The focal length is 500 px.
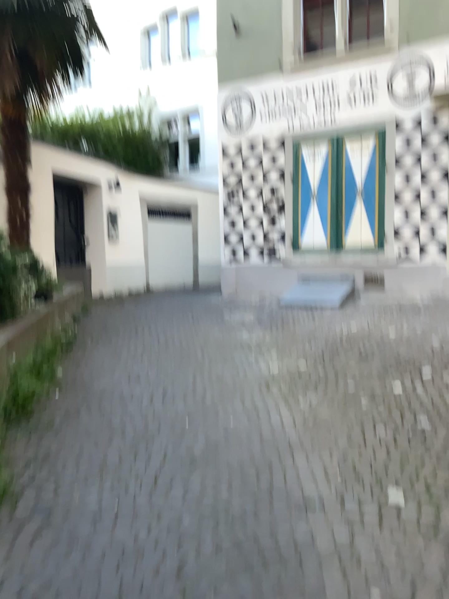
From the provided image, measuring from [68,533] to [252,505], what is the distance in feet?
2.60

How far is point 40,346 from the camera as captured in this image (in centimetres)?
418

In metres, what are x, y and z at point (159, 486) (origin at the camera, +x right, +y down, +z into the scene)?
(-0.31, 0.92, 2.37)

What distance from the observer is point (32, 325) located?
430 centimetres

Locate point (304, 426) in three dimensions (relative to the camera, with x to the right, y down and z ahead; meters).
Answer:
(0.50, 0.83, 3.13)

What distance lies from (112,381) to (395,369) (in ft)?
7.52

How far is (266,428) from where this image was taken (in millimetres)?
3092

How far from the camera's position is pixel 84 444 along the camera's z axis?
2.77 meters

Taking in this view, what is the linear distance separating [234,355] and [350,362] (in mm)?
1097

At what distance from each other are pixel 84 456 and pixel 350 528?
1.39 meters

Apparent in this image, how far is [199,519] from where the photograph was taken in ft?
6.98

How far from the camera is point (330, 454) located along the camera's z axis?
8.99ft

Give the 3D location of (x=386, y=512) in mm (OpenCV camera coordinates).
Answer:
(706, 954, 2178)

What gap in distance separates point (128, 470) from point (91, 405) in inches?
38.4

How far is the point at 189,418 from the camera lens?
3.20m

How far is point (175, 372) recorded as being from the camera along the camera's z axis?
4223 millimetres

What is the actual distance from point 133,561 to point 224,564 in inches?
13.4

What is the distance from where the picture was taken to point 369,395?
11.7ft
